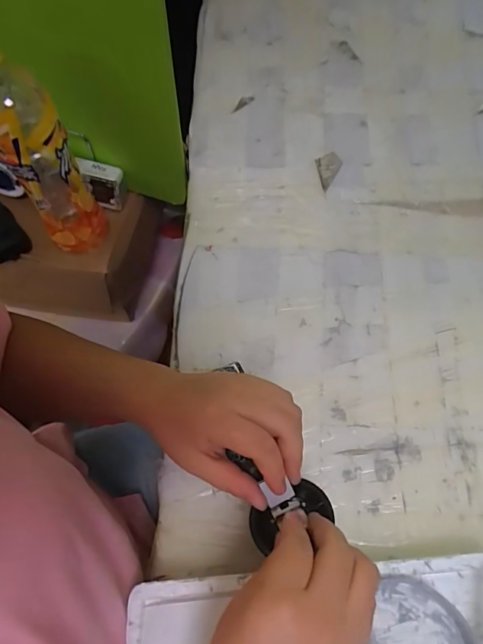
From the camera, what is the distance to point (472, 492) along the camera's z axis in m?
0.344

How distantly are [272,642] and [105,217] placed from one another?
46.7cm

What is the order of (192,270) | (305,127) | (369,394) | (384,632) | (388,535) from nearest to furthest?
(384,632) < (388,535) < (369,394) < (192,270) < (305,127)

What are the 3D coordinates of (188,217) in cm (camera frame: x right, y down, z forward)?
(-5.5, -10.9, 48.2)

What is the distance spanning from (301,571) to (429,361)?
24.4 cm

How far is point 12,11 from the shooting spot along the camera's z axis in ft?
1.179

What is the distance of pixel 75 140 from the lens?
500mm

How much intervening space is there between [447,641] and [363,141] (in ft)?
1.557

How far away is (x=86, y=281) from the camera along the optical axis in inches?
20.86

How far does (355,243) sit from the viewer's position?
1.474 feet

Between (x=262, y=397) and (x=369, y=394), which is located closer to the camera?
(x=262, y=397)

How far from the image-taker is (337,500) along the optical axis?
0.349 m

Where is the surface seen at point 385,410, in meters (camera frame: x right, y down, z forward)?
(0.128, 0.080, 0.377)

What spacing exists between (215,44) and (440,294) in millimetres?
416

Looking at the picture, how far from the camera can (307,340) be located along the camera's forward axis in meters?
0.407

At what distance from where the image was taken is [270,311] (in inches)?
16.40

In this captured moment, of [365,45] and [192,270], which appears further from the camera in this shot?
[365,45]

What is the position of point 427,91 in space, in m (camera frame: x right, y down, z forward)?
(0.220, -0.268, 0.537)

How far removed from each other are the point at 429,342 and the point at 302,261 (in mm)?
145

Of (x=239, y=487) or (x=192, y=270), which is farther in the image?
(x=192, y=270)

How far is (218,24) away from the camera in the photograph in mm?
630

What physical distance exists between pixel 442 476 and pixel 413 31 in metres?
0.540

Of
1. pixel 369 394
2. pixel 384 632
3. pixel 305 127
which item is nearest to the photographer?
pixel 384 632
